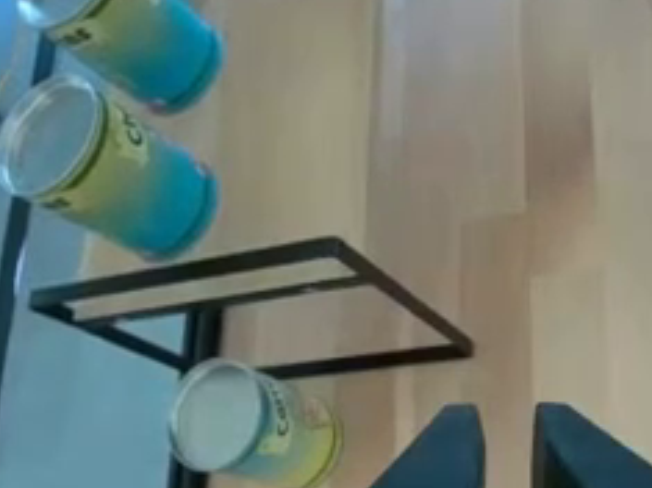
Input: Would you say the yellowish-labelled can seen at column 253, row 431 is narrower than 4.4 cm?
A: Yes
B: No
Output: B
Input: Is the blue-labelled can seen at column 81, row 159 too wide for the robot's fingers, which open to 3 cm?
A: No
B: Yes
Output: B
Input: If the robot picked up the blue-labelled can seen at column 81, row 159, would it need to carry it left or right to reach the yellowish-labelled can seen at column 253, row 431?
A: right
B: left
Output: A
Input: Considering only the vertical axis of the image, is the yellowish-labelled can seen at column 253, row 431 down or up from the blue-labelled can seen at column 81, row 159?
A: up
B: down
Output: B
